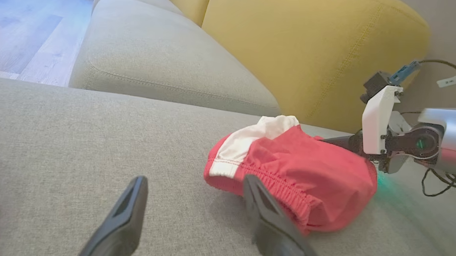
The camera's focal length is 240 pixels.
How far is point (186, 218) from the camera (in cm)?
20.7
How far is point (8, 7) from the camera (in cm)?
175.3
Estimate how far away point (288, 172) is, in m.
0.204
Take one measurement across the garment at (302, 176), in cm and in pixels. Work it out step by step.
Real size ≈ 15.6 cm
Edges: (225, 137), (363, 208)
Size in the image = √((363 - 225)² + (208 - 137)²) = 155 px
